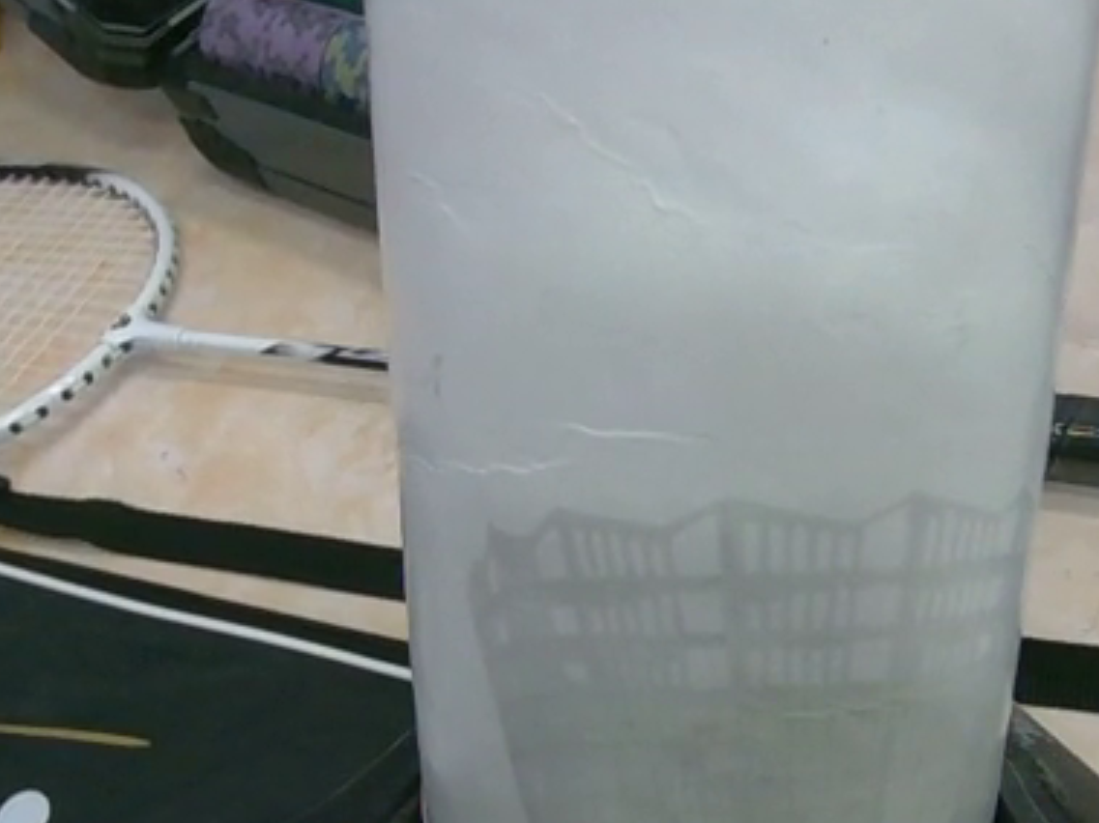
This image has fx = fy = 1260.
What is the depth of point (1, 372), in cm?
47.5
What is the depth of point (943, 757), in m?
0.095
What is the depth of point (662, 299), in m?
0.079
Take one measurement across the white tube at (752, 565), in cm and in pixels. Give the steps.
True size: about 4.6 cm
Edge pixels: (410, 565), (1022, 565)
Size in the image = 1022 - 410 = 612 px
